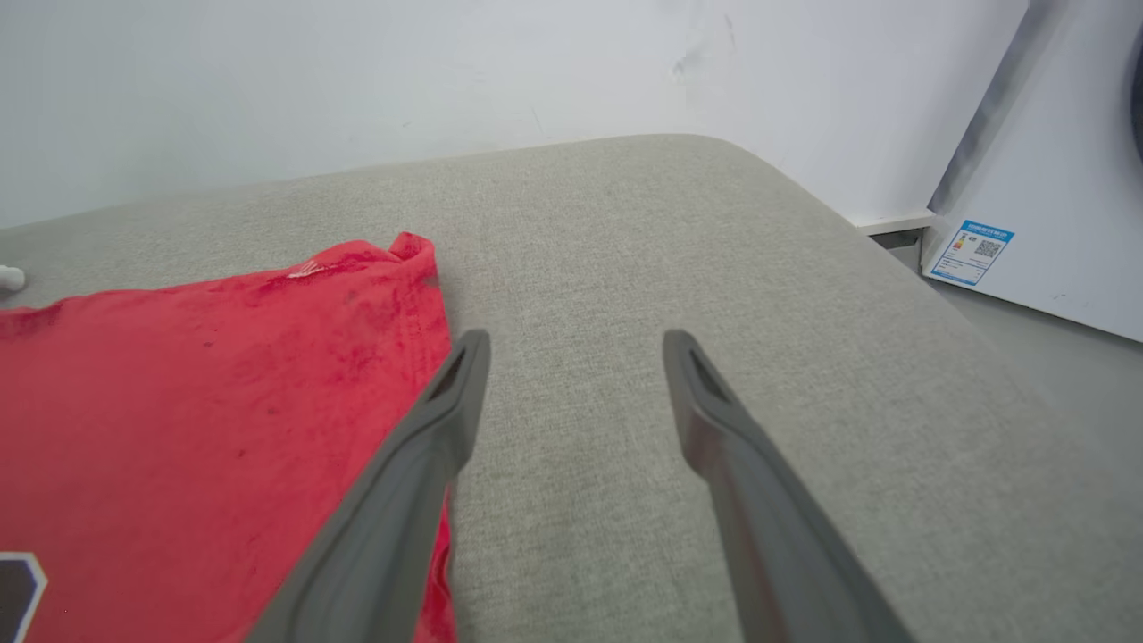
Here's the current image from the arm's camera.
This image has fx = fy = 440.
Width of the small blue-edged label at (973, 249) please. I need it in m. 0.076 m
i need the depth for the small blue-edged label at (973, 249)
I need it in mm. 697 mm
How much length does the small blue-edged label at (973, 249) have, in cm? 10.8 cm
